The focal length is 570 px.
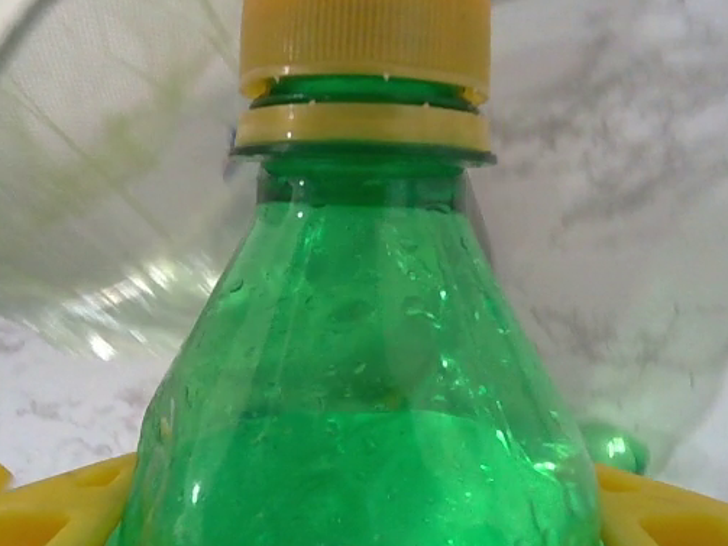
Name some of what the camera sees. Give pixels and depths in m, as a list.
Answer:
- green bottle [366, 419]: 0.067 m

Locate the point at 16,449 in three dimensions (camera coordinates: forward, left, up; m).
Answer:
(0.585, 0.363, -0.185)

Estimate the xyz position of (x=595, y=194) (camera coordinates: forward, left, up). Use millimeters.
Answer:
(442, -179, 60)

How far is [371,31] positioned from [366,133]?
13 millimetres

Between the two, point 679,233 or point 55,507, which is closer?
point 55,507

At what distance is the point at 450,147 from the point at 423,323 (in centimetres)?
2.5

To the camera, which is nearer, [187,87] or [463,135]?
[463,135]

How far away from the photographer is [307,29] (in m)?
0.072

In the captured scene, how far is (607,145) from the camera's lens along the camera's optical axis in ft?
1.491

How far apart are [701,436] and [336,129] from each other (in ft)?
1.205

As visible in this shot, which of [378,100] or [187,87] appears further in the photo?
[187,87]

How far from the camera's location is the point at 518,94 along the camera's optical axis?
1.671 feet

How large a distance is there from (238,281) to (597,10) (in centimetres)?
54.6

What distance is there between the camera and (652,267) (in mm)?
403

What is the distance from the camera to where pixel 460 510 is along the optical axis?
6.5 cm

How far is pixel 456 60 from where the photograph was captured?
0.076 m

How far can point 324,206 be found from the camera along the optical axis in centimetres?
7.6

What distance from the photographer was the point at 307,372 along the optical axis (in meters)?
0.068
